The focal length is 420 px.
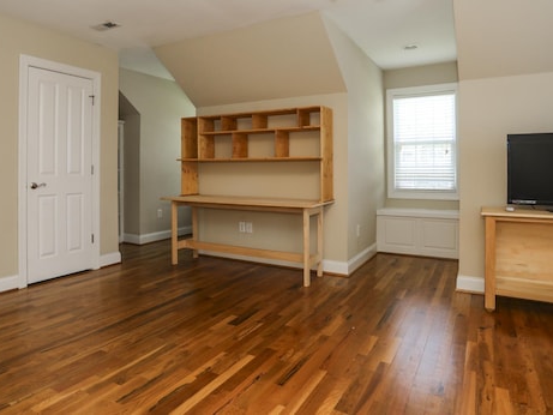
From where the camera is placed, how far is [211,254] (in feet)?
17.9

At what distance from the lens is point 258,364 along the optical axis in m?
2.41

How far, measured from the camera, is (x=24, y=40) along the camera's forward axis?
149 inches

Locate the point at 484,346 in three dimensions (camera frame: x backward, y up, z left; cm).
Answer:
(-276, -87, -130)

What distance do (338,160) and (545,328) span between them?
237 cm

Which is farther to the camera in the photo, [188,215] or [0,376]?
[188,215]

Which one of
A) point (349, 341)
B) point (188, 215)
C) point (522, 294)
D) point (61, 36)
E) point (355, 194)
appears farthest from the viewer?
point (188, 215)

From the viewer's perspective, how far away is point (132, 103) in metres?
5.92

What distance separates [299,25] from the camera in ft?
12.8

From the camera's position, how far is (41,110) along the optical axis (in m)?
3.94

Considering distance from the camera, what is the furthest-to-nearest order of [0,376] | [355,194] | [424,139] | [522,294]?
1. [424,139]
2. [355,194]
3. [522,294]
4. [0,376]

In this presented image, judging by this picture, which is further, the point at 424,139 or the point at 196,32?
the point at 424,139

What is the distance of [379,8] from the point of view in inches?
148

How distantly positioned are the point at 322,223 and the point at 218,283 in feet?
4.06

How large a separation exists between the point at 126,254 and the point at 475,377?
4.35 metres

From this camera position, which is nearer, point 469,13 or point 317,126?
point 469,13

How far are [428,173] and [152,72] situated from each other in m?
4.14

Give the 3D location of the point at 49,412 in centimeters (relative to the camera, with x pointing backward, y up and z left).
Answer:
(-187, -93, 103)

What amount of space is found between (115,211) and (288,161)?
2072 millimetres

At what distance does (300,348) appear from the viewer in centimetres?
266

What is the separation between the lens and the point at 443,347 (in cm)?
273

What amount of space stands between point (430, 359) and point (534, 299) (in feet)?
4.56

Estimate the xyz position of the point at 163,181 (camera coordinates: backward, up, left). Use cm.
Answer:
(-662, 41, 179)
